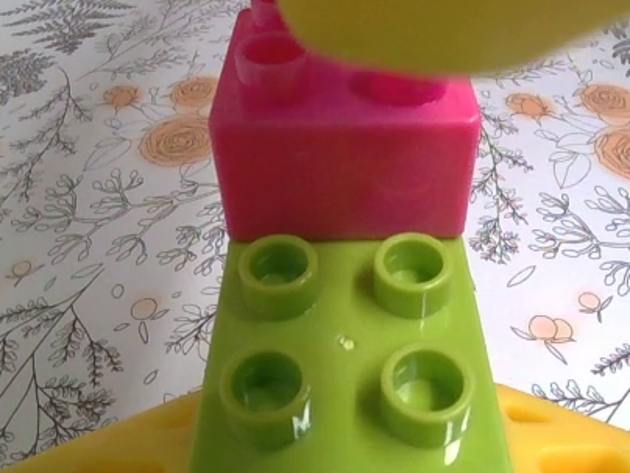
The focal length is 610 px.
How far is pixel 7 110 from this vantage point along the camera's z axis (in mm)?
309

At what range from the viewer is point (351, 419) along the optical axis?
0.203ft

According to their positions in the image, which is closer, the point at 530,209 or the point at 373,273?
the point at 373,273

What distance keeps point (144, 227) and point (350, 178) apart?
182 millimetres

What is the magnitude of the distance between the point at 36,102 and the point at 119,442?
280 millimetres

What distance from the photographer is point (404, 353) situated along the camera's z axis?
2.48 inches

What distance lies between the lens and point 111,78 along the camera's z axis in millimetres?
324

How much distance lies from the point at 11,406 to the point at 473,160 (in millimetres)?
172

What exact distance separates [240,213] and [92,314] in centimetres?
15.3

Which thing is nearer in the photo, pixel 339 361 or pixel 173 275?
pixel 339 361

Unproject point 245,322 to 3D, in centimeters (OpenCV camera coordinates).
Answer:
(-0.8, 1.0, 7.1)

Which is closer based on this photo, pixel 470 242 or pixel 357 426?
pixel 357 426

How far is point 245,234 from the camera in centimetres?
7.9

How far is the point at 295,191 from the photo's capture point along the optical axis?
0.242 feet

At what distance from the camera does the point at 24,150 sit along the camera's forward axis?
0.282m

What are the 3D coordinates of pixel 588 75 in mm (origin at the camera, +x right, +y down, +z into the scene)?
(138, -81, 295)

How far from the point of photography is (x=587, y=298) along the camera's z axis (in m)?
0.201

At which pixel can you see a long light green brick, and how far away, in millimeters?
(346,447), 60 millimeters
